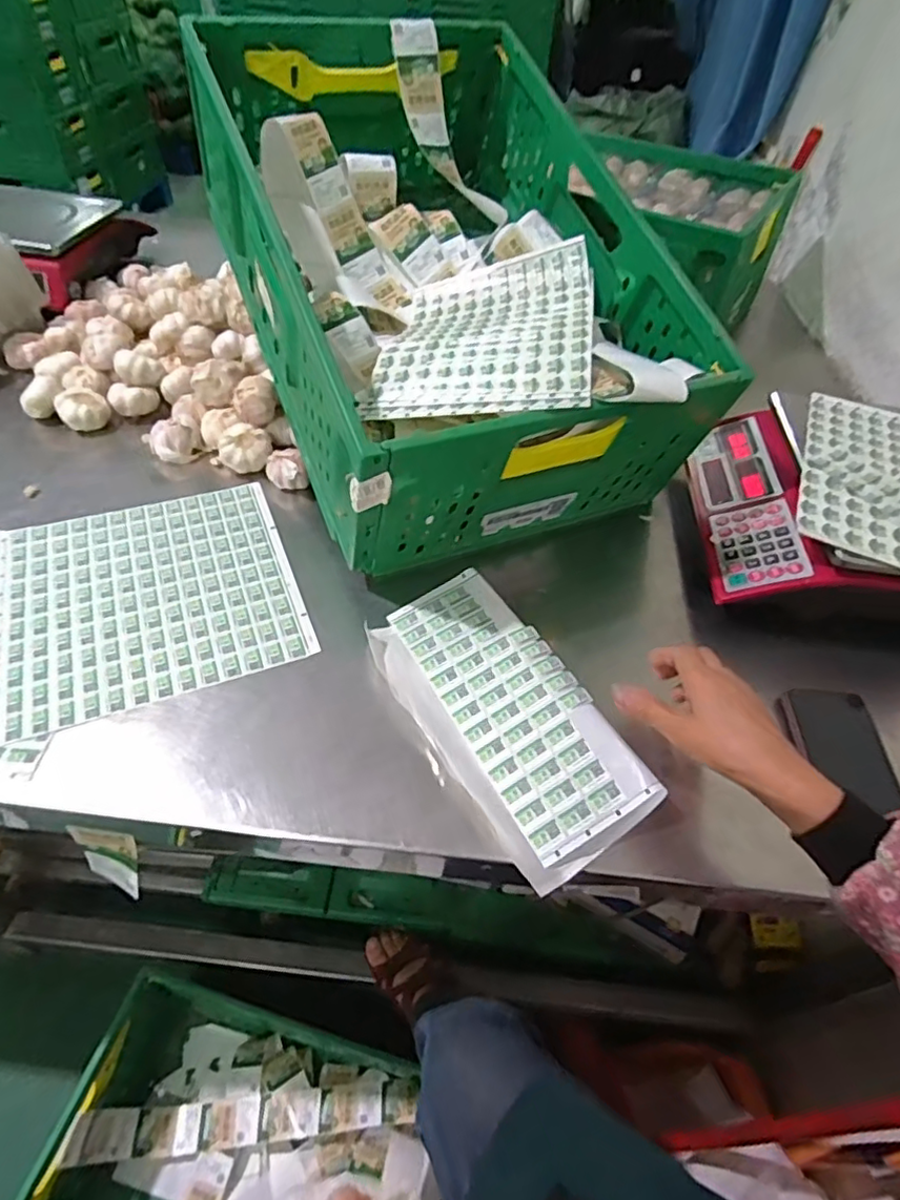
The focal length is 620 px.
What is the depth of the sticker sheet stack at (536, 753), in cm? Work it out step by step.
Edges: (411, 603), (607, 849)
Actual size: about 27.9 cm
Size in the image = sqrt((607 - 411)^2 + (849 - 603)^2) = 315 px
Depth = focal length * actual size / size in the image = 620 * 27.9 / 315 = 54.9 cm
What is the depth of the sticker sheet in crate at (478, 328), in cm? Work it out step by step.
Edges: (360, 404), (591, 403)
Actual size: about 23.7 cm
Size in the image = sqrt((591 - 360)^2 + (404 - 403)^2) = 231 px
Depth = focal length * actual size / size in the image = 620 * 23.7 / 231 = 63.6 cm
